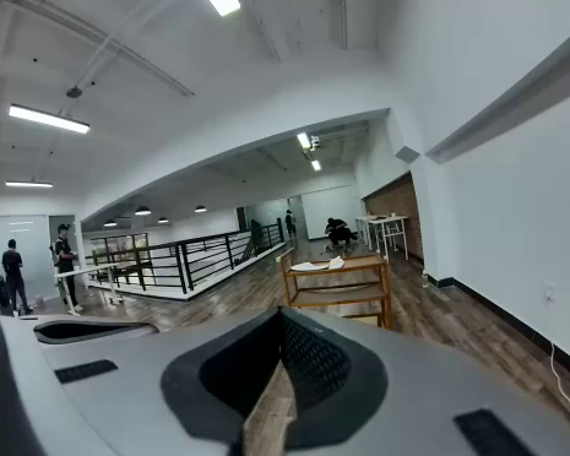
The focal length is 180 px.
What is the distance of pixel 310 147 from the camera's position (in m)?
4.370

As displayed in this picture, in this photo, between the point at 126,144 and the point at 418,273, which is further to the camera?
the point at 126,144

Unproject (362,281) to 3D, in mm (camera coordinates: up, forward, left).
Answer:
(-762, 2481, -1089)

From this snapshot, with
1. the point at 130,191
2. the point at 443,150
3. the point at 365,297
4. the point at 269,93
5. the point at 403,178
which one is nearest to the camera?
the point at 365,297

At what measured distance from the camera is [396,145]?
6.223 ft

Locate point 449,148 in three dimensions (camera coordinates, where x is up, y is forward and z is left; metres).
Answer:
(0.746, 1.370, -1.612)

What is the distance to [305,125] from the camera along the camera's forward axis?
203.1cm

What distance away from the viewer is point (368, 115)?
6.281ft

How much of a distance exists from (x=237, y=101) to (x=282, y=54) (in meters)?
0.894

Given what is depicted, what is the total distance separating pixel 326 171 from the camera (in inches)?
216.68

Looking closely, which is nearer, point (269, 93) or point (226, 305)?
point (269, 93)

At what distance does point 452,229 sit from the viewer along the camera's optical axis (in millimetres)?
1583

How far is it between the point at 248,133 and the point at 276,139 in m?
0.386

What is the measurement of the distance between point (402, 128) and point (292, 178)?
418.3 cm

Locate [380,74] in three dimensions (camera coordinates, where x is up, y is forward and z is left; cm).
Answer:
(187.1, 170.5, -119.3)

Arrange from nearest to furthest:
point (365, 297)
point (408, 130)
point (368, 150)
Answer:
point (365, 297)
point (408, 130)
point (368, 150)

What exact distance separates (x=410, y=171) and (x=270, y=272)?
3192 mm

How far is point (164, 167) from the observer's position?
2.701 metres

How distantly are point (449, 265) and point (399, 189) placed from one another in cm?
184.3

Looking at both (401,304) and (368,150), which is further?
(368,150)

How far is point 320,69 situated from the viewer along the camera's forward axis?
1.893 metres

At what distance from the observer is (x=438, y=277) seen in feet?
5.490

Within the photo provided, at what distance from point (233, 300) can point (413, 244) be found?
3.005 meters
